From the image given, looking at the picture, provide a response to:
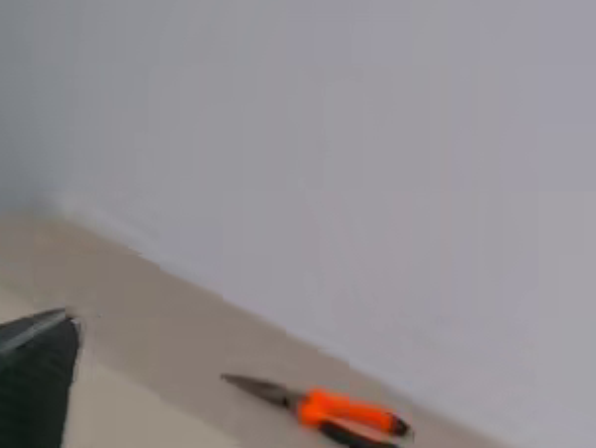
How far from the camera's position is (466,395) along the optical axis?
0.675m

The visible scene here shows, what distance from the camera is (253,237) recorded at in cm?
76.8

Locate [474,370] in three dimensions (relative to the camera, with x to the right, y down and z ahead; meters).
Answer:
(0.152, 0.127, 0.669)

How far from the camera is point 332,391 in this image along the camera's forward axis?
2.222ft

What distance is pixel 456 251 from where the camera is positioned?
0.665 meters

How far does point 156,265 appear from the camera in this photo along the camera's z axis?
84.6 cm

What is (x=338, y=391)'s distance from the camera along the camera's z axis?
0.679 metres

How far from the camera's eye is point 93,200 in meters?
0.865

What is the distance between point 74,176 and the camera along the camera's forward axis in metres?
0.874

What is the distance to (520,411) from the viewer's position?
0.653 metres
